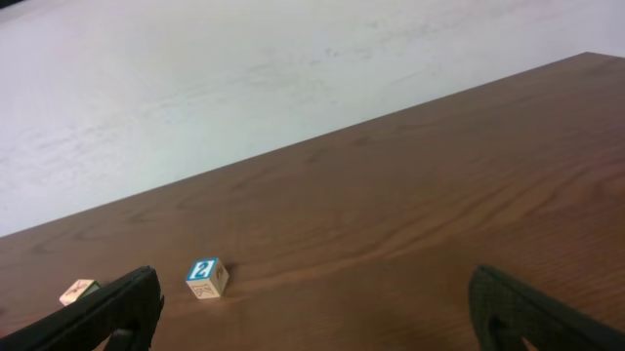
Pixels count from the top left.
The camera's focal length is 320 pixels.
Should the end effector go left or right so it's aligned with the block at pixel (x=207, y=277)?
[1] right
[2] left
Answer:
[2]
how far forward must the claw go to be level with the block at pixel (x=207, y=277)
[1] 26.7 cm
[2] 18.0 cm
[3] 58.6 cm
[4] 39.6 cm
Answer:
[2]
